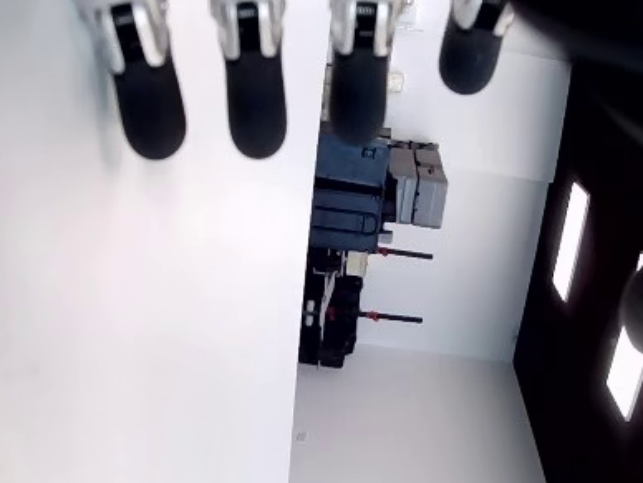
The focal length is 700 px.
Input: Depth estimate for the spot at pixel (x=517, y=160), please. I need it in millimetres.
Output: roughly 4434 mm
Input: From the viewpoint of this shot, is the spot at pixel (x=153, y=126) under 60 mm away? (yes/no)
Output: no
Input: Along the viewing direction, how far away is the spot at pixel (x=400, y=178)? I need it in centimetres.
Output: roughly 403.5 cm
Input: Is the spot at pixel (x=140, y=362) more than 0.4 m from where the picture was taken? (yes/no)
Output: no
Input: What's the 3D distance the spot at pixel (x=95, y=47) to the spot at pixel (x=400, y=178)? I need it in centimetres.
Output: roughly 397.2 cm
